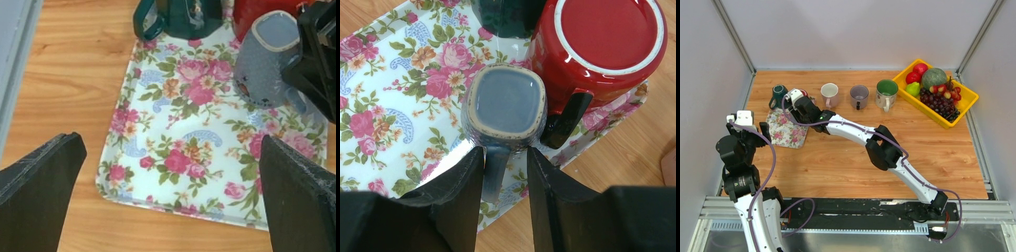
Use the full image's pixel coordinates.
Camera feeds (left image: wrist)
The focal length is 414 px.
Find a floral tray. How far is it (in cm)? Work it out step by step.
Position in the image: (187, 157)
Endpoints: (120, 94), (327, 135)
Apparent size = sqrt((327 - 120)^2 + (135 - 94)^2) = 211 px
Actual size ≈ 21.7 cm
Depth = focal length * actual size / apparent size = 414 * 21.7 / 211 = 42.6 cm
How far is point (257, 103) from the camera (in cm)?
42.6
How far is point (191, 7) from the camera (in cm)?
44.5
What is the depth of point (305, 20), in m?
0.272
